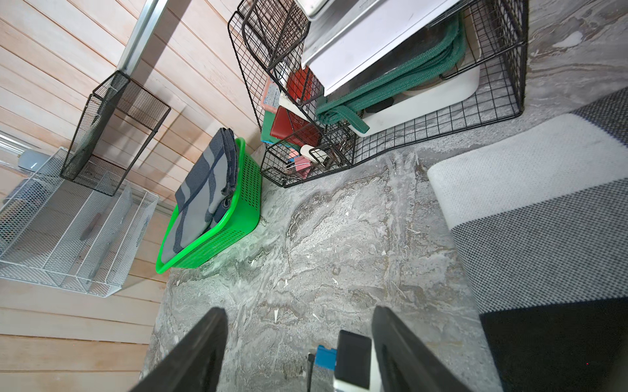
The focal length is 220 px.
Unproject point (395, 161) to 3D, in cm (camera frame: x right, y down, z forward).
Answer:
(14.4, -4.7, 34.3)

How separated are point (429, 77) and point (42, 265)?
0.925 metres

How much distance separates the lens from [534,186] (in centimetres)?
20.2

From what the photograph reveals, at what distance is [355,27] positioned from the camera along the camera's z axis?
0.682 ft

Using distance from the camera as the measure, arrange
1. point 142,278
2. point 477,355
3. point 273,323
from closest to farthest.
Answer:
point 477,355, point 273,323, point 142,278

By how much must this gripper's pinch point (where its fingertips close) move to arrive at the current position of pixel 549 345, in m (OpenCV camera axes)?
(0.180, 0.054, 0.066)

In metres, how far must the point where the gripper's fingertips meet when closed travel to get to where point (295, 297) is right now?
0.294

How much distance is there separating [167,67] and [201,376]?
0.705 m

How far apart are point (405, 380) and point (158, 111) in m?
0.804

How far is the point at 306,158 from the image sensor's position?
0.447 meters

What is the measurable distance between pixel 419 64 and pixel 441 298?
0.760ft

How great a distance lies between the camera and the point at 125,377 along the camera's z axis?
2.089ft

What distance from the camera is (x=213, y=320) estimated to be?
0.084 meters

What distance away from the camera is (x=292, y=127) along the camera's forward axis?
1.444 feet

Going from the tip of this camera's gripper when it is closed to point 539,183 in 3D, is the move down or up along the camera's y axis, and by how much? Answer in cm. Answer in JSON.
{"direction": "up", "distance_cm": 5.9}

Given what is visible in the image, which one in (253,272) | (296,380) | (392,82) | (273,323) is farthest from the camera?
(253,272)

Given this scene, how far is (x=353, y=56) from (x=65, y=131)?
912 mm

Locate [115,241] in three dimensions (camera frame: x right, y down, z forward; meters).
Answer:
(-0.619, 0.149, 0.725)

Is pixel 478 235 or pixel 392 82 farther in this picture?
pixel 392 82

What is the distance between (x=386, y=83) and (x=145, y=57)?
0.616 meters

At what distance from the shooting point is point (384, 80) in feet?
0.844

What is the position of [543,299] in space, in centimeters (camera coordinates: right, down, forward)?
(18.9, 7.7, 17.2)

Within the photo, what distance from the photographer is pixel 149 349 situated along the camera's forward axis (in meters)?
0.680

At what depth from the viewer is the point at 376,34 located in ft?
0.692

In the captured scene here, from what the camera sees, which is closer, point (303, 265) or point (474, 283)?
point (474, 283)

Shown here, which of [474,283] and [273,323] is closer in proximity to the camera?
[474,283]

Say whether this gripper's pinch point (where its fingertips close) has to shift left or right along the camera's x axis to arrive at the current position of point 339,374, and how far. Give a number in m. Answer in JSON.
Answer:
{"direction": "right", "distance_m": 0.026}
